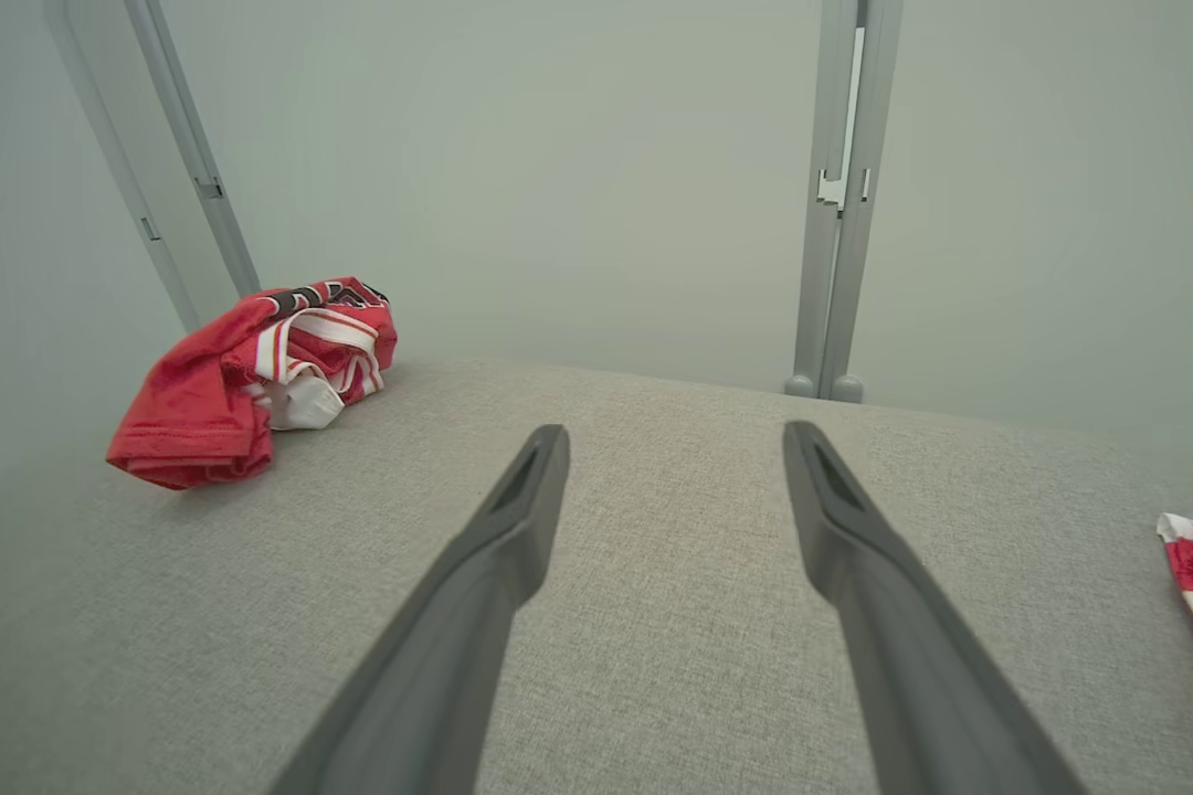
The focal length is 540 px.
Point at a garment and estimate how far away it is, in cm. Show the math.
Location: (286, 360)
Opposite edges: (125, 470), (382, 295)
Size in pixels = √((382 − 125)² + (470 − 295)²) = 311 px
Actual size ≈ 20.7 cm
Distance = focal length × actual size ÷ size in pixels = 540 × 20.7 ÷ 311 = 35.9 cm
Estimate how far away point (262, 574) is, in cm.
25.6
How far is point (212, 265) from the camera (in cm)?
74.8
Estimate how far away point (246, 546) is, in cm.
27.3
